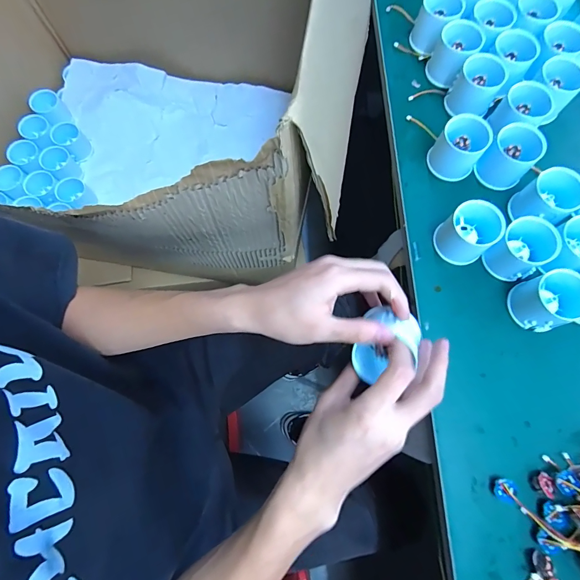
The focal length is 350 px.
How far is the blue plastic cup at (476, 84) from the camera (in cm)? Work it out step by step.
Opposite edges: (489, 53), (452, 116)
Actual size ≈ 9.0 cm
Size in pixels = √((489 − 452)² + (116 − 53)²) = 73 px
Distance = focal length × actual size / size in pixels = 350 × 9.0 / 73 = 43.2 cm
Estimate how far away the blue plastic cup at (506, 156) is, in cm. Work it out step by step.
Opposite edges: (537, 128), (482, 185)
Actual size ≈ 9.2 cm
Size in pixels = √((537 − 482)² + (185 − 128)²) = 79 px
Distance = focal length × actual size / size in pixels = 350 × 9.2 / 79 = 40.8 cm
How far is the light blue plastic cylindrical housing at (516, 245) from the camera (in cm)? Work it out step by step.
Opposite edges: (487, 271), (554, 226)
Actual size ≈ 8.6 cm
Size in pixels = √((554 − 487)² + (271 − 226)²) = 81 px
Distance = focal length × actual size / size in pixels = 350 × 8.6 / 81 = 37.2 cm
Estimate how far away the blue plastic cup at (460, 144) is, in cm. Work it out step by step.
Opposite edges: (480, 117), (437, 178)
Actual size ≈ 8.7 cm
Size in pixels = √((480 − 437)² + (178 − 117)²) = 75 px
Distance = focal length × actual size / size in pixels = 350 × 8.7 / 75 = 40.6 cm
